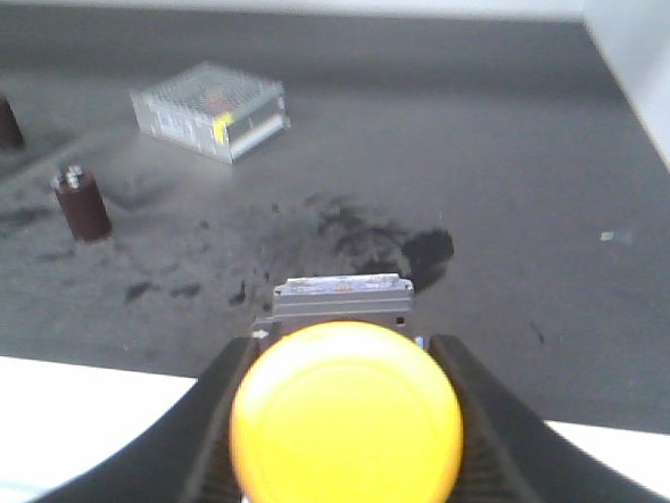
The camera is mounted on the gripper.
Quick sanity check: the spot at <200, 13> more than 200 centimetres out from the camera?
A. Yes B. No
B
